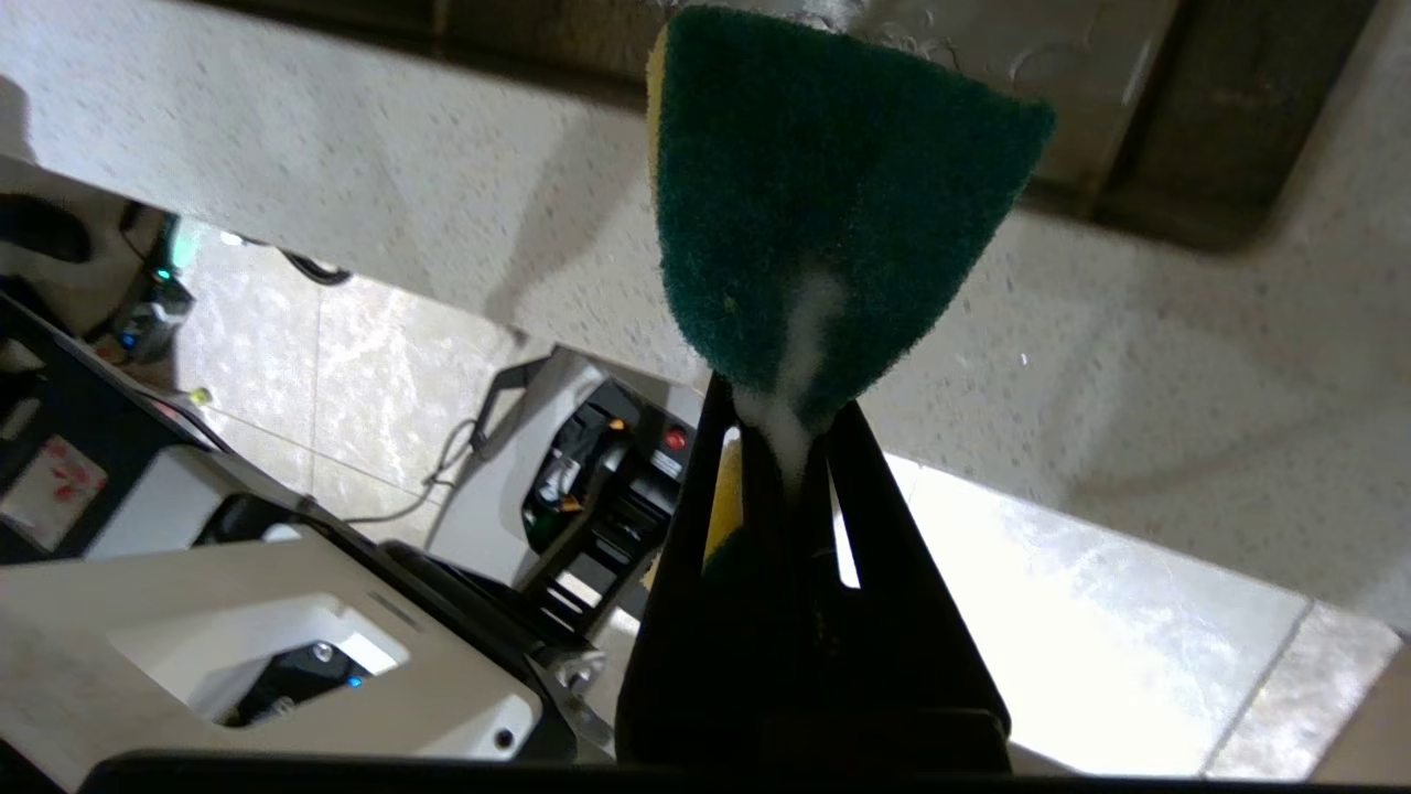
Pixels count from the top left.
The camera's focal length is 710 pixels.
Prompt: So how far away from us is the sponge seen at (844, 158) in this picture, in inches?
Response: 3.6in

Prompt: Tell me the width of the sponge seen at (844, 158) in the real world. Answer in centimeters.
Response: 4.3cm

